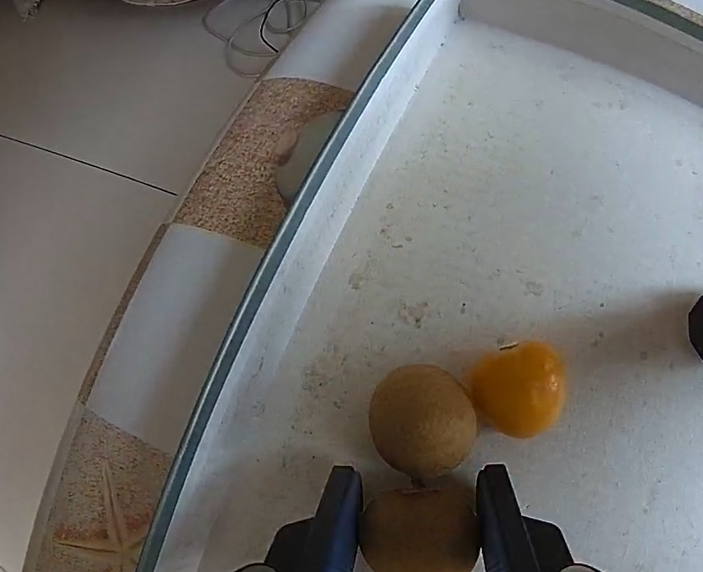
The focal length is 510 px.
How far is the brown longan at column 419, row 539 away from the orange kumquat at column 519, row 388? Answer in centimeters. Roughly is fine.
Straight-line distance, the brown longan at column 419, row 539 to the orange kumquat at column 519, row 388: 4 cm.
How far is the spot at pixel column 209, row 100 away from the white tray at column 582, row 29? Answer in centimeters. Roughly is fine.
Straight-line distance, the spot at pixel column 209, row 100 to the white tray at column 582, row 29: 92 cm.
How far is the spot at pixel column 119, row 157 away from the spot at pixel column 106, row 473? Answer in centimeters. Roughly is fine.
Straight-line distance, the spot at pixel column 119, row 157 to the spot at pixel column 106, row 473: 95 cm.
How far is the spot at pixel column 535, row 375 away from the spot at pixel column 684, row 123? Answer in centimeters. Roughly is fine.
Straight-line distance, the spot at pixel column 535, row 375 to the spot at pixel column 684, row 123: 13 cm.
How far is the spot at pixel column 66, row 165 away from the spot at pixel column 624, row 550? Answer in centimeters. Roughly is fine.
Straight-line distance, the spot at pixel column 66, row 165 to the spot at pixel column 624, row 550: 114 cm.
